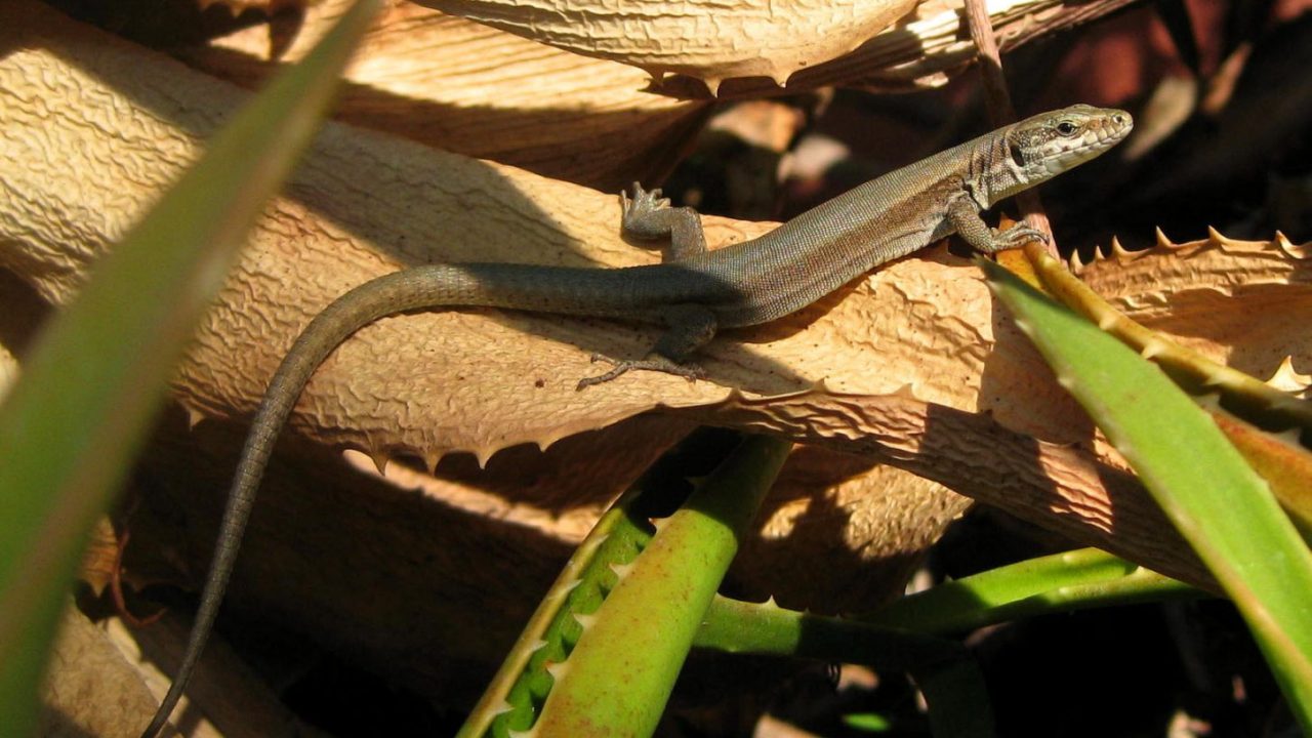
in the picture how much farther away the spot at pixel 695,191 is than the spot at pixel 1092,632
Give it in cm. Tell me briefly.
Estimated 5.3cm.

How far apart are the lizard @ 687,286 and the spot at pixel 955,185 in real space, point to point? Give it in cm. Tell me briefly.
Roughly 4.8cm in a straight line.

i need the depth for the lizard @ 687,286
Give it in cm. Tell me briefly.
Somewhere near 18.8cm.

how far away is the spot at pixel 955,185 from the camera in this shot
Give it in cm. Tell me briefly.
Its depth is about 21.1cm.

